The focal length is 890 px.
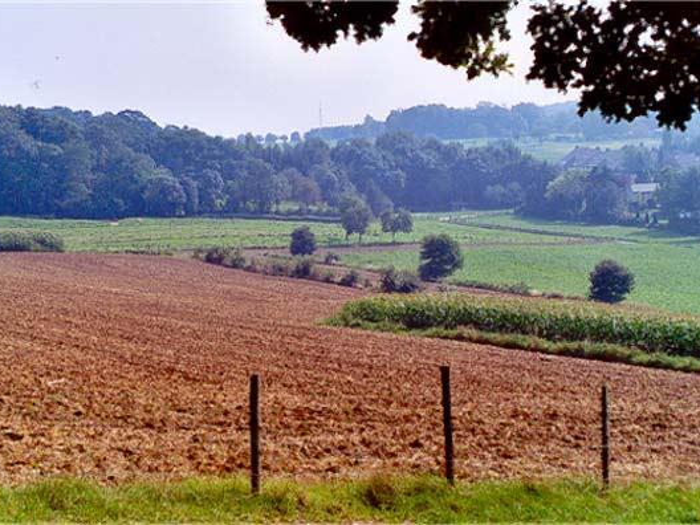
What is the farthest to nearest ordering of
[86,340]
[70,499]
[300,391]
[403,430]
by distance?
[86,340], [300,391], [403,430], [70,499]

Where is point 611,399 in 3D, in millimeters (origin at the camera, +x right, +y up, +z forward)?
(6240, -3271, 21077)

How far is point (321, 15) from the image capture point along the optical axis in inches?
343

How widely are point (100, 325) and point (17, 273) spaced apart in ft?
66.7

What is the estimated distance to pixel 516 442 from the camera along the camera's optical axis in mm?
14820

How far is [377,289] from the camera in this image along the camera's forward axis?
54.2 metres

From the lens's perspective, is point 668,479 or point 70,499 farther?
point 668,479

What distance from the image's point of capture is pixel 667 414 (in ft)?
61.5

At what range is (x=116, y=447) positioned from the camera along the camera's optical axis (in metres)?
12.9

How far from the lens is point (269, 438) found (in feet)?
46.8

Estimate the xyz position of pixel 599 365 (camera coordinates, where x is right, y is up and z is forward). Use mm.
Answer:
(8071, -3319, 28572)

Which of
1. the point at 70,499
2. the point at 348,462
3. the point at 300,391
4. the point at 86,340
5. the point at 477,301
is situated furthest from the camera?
the point at 477,301

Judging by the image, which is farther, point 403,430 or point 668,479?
point 403,430

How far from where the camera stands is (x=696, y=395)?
22.2m

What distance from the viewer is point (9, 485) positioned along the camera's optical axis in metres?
9.55

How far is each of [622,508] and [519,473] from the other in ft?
8.25

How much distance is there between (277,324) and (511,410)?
1853 cm

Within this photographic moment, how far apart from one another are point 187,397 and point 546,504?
10.5 metres

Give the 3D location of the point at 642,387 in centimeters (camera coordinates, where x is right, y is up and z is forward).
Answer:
(780, -334, 2359)

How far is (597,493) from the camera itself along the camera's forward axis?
10.0 metres

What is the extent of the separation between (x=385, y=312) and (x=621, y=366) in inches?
497

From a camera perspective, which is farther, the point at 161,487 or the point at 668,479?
the point at 668,479

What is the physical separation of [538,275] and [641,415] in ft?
163
